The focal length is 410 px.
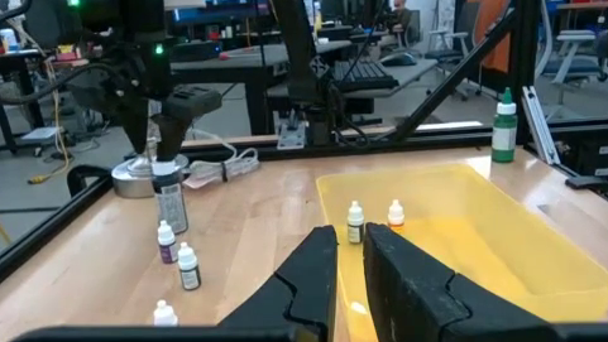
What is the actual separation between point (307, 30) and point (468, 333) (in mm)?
649

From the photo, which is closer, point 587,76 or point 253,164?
point 253,164

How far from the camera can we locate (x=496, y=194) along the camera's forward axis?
1.412ft

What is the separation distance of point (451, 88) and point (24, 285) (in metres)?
0.684

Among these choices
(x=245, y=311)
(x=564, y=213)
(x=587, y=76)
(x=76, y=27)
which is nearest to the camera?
(x=245, y=311)

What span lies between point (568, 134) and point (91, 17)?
75.3cm

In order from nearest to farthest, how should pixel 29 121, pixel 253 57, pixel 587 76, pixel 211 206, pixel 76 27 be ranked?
1. pixel 76 27
2. pixel 211 206
3. pixel 253 57
4. pixel 587 76
5. pixel 29 121

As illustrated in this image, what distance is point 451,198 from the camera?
0.511 m

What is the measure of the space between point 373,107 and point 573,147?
17.36 inches

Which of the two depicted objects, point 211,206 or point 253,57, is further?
point 253,57

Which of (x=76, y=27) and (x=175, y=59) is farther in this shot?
(x=175, y=59)

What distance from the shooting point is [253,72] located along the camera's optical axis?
1053 mm

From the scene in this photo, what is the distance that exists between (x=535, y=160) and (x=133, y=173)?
0.653 metres

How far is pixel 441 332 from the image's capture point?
60mm

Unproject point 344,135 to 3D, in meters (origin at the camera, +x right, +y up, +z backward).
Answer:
(0.079, 0.070, -0.804)

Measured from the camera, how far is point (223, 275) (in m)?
0.434

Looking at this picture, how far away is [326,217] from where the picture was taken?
0.493 m

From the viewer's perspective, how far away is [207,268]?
0.449 meters

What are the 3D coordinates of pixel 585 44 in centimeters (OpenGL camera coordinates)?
(242.8, 108.9, -345.3)

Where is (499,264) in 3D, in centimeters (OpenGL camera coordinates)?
(19.8, -9.5, -41.2)

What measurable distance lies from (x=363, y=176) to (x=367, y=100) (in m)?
0.542

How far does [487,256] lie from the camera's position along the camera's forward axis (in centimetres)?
42.6

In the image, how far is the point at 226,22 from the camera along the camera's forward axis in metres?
1.418
